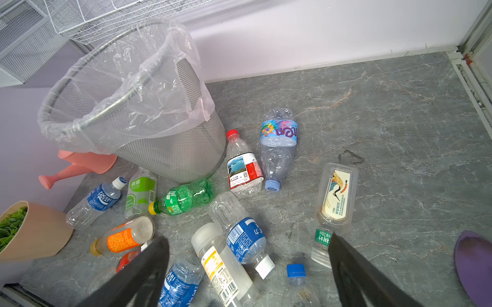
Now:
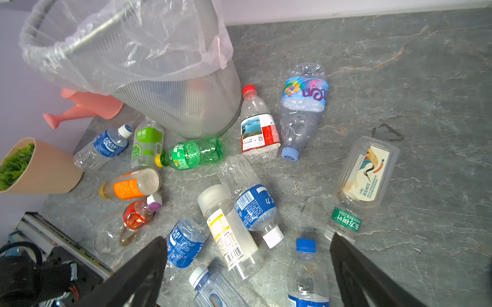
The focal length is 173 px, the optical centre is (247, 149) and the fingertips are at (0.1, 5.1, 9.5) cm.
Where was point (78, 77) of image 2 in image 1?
[87, 143]
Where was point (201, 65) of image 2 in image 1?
[188, 121]
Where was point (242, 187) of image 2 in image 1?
[231, 221]
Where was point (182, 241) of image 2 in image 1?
[176, 284]
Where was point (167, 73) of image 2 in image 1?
[161, 131]
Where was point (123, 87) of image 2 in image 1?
[124, 146]
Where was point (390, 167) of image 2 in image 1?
[353, 186]
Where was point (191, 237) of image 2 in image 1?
[184, 278]
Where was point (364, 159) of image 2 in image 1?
[331, 182]
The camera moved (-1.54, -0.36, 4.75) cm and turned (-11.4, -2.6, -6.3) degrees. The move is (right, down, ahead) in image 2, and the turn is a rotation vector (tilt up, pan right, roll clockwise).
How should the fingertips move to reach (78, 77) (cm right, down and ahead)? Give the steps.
Match in image 1: (87, 143)
Lens distortion: small
Corrected for the turn = (87, 143) rotated by (11.4, 2.6, 6.3) degrees = (99, 92)
Parallax in x = 99 - 78 = 21 px
Pixels from centre = 99 - 247 = -148 px
Depth = (focal length * move right - pixels from centre * move ahead) / parallax = (173 * (-1.54) - (-148) * 4.75) / 21 = (-266.42 - (-703)) / 21 = 436.58 / 21 = 20.8 cm
Right of the camera: about -20.5 cm
Down from the camera: about -8.1 cm
From the fingertips = (right, down, depth) - fingertips = (-20.5, -8.1, 20.8) - (0.1, 5.1, 9.5) = (-20.6, -13.2, 11.3) cm
Is that point where the fingertips would close? no
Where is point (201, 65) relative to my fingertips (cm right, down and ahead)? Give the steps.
Match in image 1: (188, 121)
Lens distortion: small, but non-square pixels can throw off triangulation
Estimated depth: about 26.2 cm
Right of the camera: about -7.0 cm
Down from the camera: about -11.9 cm
From the fingertips = (right, down, depth) - fingertips = (-7.0, -11.9, 26.2) - (0.1, 5.1, 9.5) = (-7.1, -17.0, 16.7) cm
Is that point where the fingertips would close? no
